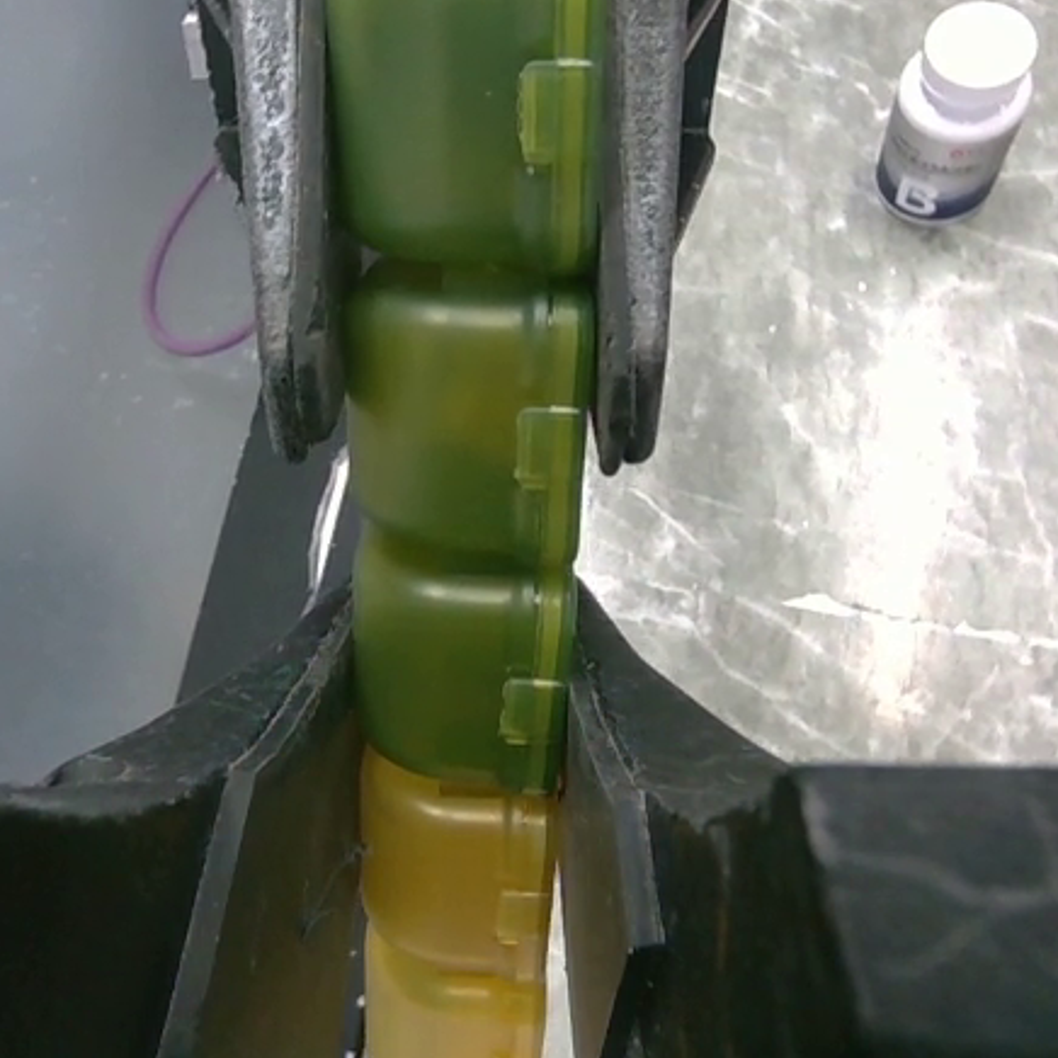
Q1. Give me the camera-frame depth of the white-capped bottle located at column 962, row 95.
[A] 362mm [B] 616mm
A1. [A]

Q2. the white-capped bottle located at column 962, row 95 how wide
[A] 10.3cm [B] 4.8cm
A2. [B]

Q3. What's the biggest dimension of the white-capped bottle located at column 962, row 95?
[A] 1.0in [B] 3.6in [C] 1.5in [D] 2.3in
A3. [B]

